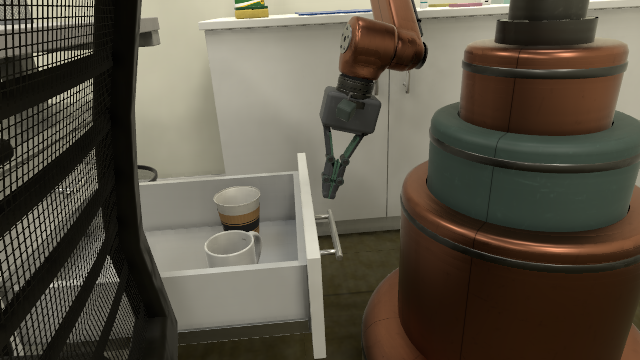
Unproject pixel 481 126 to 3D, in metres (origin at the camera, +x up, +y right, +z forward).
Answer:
(0.076, 0.230, 0.584)

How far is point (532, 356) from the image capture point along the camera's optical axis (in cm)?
57.4

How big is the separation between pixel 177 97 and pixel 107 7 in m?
1.52

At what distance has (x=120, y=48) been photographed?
0.25m

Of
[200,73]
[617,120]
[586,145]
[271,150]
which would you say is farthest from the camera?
[200,73]

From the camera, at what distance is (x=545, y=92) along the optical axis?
51.6 centimetres

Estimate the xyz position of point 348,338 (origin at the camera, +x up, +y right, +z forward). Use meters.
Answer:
(-0.390, 0.070, 1.008)

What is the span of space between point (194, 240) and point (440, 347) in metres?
0.52

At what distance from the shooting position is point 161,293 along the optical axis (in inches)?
13.51

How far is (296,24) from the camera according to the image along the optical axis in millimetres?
1142

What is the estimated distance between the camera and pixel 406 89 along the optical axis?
1.21 meters

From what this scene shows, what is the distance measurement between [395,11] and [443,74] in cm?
59.5

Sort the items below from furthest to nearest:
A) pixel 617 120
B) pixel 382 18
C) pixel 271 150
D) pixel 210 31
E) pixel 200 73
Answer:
1. pixel 200 73
2. pixel 271 150
3. pixel 210 31
4. pixel 382 18
5. pixel 617 120

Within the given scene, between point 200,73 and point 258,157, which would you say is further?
point 200,73

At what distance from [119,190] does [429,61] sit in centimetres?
110.2

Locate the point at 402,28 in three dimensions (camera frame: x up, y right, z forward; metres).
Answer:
(0.251, 0.137, 0.680)

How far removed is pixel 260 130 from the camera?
126.3cm

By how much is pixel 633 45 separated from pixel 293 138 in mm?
1080

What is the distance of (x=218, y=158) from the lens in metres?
1.76

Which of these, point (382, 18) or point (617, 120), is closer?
point (617, 120)

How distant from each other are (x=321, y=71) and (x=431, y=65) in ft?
1.09

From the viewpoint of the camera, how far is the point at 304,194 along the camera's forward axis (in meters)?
0.71
